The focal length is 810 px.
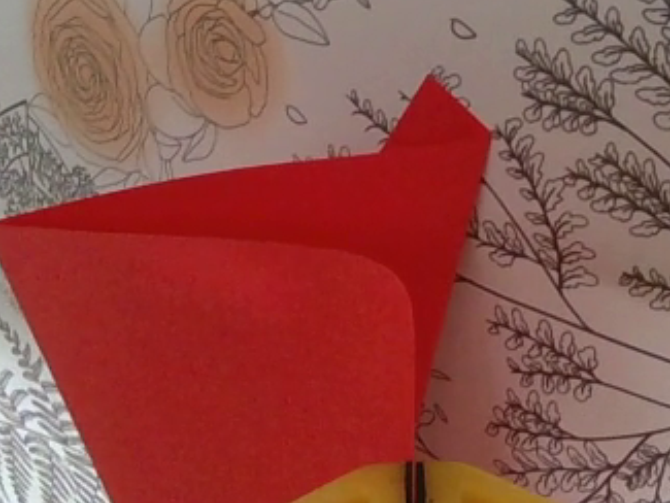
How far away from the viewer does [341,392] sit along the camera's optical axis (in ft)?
0.417

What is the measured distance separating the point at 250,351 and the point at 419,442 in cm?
4.0

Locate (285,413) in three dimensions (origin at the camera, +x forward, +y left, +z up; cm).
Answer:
(13.5, 0.8, -2.6)

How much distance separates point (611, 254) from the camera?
0.109 meters

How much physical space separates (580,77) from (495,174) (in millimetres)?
20

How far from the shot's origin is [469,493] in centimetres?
8.3

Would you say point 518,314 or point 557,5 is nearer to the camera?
point 557,5

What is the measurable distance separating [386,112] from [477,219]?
22 millimetres

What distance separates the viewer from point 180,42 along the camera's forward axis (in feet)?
0.493

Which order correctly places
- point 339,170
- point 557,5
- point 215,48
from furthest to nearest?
point 215,48 > point 339,170 > point 557,5

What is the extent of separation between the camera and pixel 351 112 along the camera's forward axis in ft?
0.425

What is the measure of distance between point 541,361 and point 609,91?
45mm

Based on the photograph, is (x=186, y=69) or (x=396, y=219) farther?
(x=186, y=69)

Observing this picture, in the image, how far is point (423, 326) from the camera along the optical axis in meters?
0.117

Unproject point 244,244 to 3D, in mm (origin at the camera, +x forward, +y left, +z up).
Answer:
(121, 13, 1)

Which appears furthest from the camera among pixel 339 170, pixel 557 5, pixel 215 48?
pixel 215 48

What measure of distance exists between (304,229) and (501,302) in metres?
0.033

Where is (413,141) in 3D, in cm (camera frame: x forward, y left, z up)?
(12.3, -1.2, 1.7)

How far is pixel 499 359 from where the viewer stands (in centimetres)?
13.0

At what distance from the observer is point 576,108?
10.4 centimetres

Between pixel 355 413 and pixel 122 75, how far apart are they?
86mm

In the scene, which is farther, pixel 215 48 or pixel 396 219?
pixel 215 48

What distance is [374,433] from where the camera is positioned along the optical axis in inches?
5.01
